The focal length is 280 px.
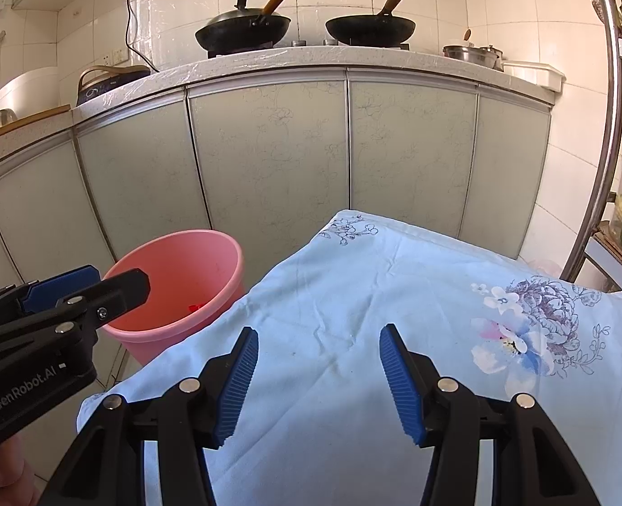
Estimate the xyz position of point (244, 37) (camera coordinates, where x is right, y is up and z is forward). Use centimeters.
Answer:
(-20.8, 66.5, 65.1)

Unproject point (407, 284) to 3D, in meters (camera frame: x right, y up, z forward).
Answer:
(0.109, -0.035, 0.302)

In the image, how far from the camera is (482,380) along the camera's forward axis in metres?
0.191

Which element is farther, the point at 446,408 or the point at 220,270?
the point at 220,270

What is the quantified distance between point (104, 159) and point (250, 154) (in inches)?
17.29

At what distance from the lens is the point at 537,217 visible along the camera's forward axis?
2.735ft

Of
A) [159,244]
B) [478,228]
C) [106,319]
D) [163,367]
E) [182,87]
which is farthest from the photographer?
[478,228]

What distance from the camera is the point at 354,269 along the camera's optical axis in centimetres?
33.2

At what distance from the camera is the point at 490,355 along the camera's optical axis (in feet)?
0.694

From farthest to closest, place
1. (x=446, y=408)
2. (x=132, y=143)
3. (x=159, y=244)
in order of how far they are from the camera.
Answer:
(x=132, y=143) → (x=159, y=244) → (x=446, y=408)

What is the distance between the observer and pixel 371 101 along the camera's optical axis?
619mm

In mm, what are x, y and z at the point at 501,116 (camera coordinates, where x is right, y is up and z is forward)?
(590, 433, 642)

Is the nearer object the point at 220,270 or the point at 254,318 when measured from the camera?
the point at 254,318

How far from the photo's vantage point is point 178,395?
2.70 inches

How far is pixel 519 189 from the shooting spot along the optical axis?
2.594ft

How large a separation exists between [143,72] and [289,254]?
0.842 meters

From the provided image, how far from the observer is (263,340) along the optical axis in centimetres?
25.2

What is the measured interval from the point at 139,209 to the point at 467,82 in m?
1.014

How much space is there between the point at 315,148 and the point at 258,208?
0.224m

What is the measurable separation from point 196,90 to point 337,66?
0.345 metres

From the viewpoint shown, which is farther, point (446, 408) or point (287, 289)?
point (287, 289)

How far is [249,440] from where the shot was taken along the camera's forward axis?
16.9cm

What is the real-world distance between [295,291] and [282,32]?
878mm
